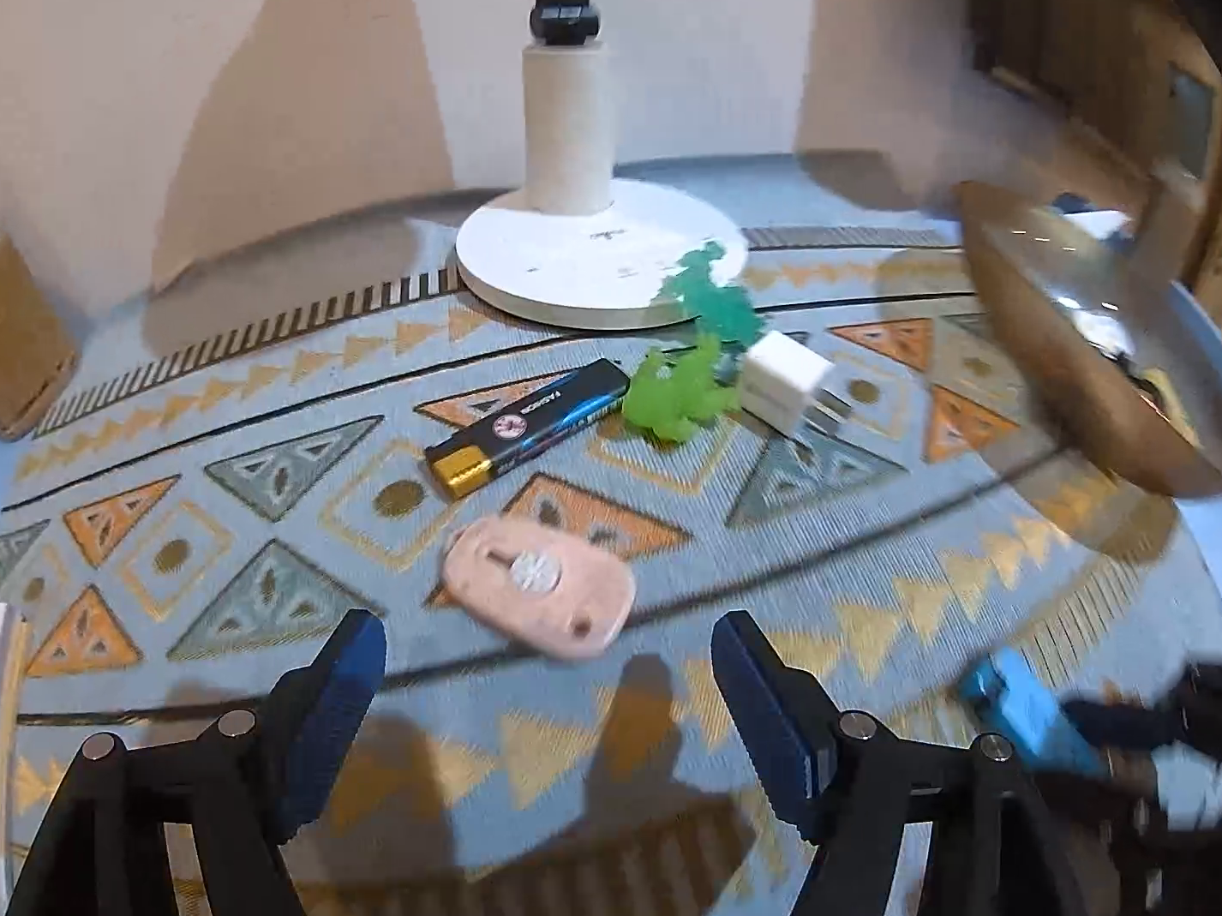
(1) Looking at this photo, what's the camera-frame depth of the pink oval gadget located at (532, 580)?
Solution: ~15.8 cm
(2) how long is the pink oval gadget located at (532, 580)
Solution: ~5.9 cm
